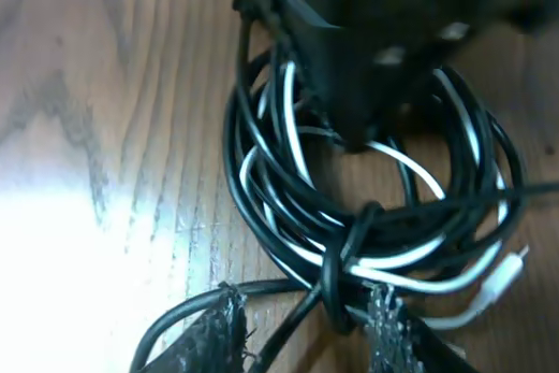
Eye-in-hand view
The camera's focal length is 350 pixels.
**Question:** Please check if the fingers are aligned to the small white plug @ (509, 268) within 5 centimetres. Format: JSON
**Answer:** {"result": false}

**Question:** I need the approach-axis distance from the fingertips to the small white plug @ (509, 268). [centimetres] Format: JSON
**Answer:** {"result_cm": 4.1}

